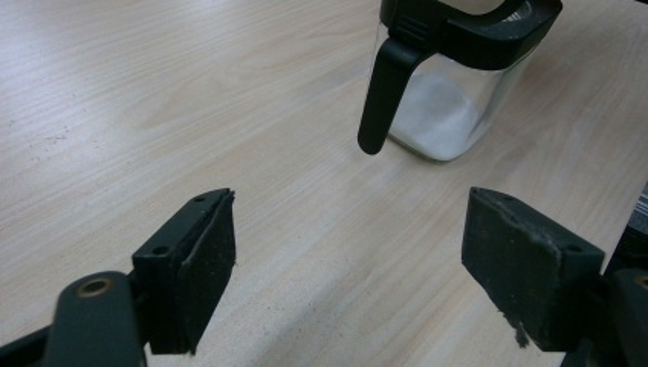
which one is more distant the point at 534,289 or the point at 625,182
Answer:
point at 625,182
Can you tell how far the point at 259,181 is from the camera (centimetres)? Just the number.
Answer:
18.8
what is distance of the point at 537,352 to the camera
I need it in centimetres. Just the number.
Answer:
14.0
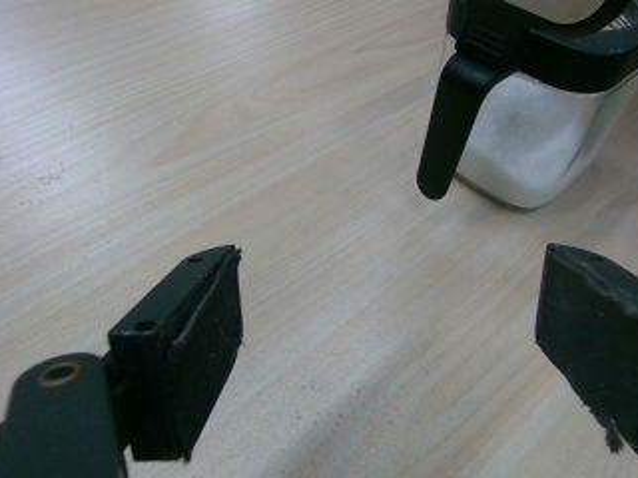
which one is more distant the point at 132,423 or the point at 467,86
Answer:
point at 467,86
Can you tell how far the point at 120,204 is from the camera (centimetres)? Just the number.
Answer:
21.3
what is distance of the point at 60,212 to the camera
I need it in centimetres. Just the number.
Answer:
21.2
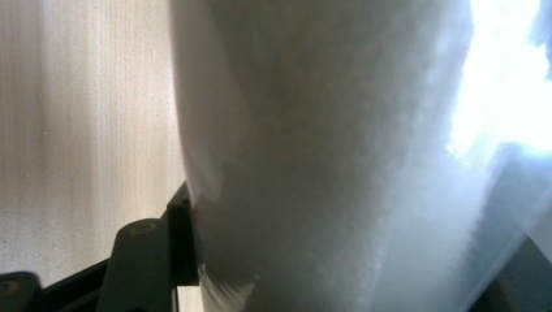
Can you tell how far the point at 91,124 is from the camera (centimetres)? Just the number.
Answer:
14.7
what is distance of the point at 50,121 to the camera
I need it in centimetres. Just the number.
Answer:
12.9
